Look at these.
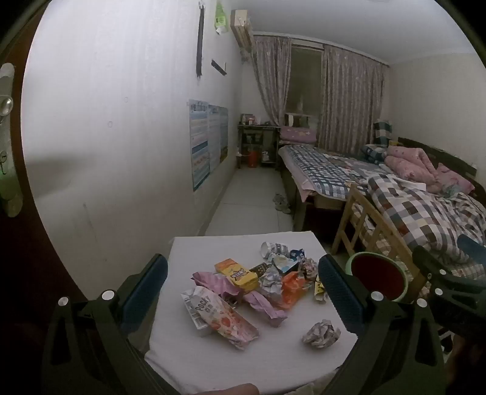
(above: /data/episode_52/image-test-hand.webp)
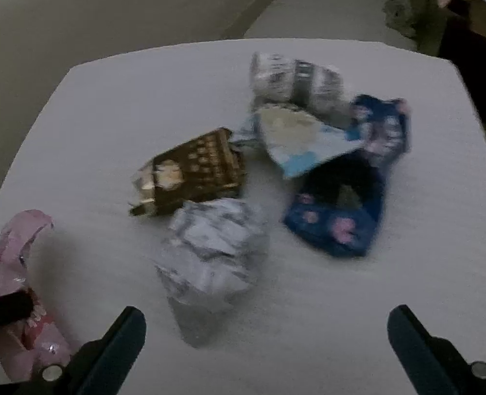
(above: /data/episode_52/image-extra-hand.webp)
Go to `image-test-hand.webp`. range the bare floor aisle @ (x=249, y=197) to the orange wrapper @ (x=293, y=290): 65.9 in.
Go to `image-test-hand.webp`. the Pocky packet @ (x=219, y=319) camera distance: 12.9 in.
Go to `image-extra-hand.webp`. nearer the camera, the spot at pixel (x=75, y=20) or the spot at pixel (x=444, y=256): The spot at pixel (x=444, y=256).
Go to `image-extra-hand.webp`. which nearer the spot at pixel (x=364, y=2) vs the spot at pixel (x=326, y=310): The spot at pixel (x=326, y=310).
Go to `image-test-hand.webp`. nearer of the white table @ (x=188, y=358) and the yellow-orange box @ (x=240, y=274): The white table.
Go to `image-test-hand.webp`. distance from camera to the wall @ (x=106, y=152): 16.0 in.
